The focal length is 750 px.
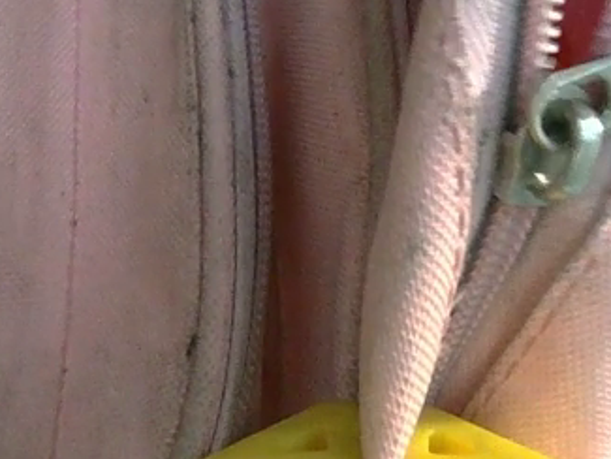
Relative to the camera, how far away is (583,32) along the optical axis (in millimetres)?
79

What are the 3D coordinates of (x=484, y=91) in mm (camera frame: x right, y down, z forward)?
(18, -14, 72)

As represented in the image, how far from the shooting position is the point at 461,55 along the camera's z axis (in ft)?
0.232

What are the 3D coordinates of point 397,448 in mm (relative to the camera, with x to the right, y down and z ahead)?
(10, 23, 79)

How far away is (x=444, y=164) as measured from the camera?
73 mm

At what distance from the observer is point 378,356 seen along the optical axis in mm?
75

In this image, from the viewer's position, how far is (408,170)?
76 mm

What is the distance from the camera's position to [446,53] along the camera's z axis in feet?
0.237

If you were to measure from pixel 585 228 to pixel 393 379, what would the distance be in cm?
2.8

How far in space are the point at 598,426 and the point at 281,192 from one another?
53 millimetres

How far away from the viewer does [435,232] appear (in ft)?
0.242

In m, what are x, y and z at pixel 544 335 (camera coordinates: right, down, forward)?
(0.027, 0.012, 0.083)

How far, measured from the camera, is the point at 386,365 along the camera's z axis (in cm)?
7.5

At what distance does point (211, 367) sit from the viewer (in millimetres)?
100
